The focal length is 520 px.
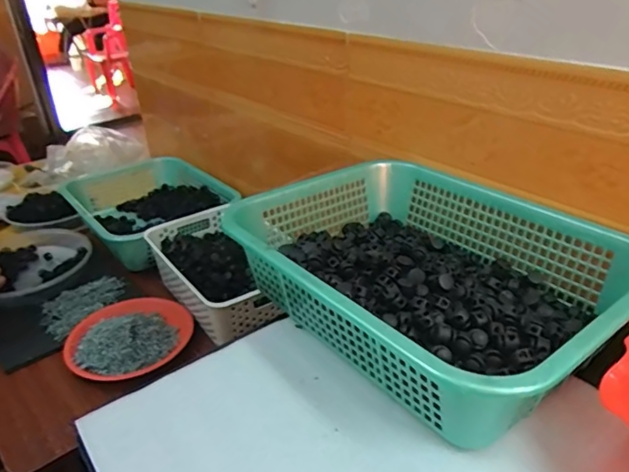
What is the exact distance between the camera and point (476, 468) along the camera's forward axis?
40.2cm

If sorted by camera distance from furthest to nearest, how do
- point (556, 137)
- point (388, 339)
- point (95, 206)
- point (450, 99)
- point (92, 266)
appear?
point (95, 206)
point (92, 266)
point (450, 99)
point (556, 137)
point (388, 339)

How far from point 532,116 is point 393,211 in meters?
0.228

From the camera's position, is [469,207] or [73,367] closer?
[469,207]

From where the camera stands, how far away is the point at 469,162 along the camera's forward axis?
2.151 ft

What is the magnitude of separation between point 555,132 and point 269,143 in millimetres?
1091

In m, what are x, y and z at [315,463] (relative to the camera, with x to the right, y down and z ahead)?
(0.001, 0.180, 0.412)

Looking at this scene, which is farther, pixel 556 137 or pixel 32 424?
pixel 32 424

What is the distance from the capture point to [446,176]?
665 mm

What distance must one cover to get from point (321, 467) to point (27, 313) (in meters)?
0.741

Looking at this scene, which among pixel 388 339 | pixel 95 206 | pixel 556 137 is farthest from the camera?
pixel 95 206

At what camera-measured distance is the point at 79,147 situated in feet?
5.481

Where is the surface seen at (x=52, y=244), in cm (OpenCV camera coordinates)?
(-57.7, 1.7, 115.9)

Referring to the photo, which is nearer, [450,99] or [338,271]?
[338,271]

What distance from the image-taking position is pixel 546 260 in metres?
0.571

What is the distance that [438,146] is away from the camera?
2.253 ft

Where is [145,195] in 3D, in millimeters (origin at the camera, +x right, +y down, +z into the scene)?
(-445, -107, 1374)

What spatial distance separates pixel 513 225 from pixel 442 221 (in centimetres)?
10.5

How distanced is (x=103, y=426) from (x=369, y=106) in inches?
20.97

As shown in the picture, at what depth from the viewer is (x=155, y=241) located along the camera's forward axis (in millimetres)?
1012

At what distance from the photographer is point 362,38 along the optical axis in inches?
28.63

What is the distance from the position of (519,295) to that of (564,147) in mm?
166

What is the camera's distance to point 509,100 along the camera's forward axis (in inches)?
22.96
